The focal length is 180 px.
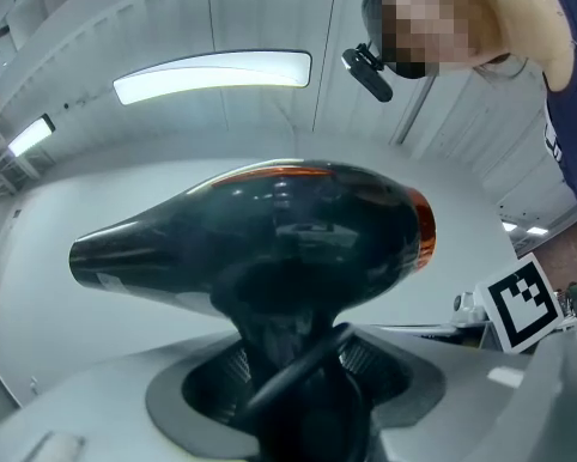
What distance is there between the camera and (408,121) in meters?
1.203

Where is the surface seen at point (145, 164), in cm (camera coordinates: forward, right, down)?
(120.8, -113.8, -53.6)

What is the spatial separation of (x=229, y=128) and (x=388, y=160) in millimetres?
1330

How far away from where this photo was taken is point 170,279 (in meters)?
0.079

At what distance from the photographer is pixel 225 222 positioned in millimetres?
77

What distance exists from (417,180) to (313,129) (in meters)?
0.929

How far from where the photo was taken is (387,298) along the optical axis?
0.751m

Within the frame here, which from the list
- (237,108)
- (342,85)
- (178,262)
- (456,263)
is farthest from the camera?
(237,108)

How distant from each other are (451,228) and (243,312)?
1450mm

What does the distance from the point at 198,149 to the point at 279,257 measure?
1.528 metres

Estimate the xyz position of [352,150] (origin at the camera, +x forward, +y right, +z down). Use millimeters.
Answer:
(1301, 491, -639)

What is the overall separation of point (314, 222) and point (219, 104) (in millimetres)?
1598

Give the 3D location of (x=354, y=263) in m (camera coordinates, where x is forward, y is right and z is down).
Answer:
(0.080, 0.031, 0.015)

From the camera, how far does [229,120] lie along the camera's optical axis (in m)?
1.334

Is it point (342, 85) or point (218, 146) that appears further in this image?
point (218, 146)

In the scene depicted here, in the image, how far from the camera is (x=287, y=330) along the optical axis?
82 millimetres

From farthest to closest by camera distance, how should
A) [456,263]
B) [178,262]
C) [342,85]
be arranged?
[342,85], [456,263], [178,262]

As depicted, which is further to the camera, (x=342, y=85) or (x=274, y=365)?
(x=342, y=85)

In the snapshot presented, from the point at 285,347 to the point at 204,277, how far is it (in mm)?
53

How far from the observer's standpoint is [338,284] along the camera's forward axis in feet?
0.268

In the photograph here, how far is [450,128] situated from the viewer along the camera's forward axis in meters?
1.146

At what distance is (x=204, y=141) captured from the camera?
1319mm

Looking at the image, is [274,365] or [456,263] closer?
[274,365]
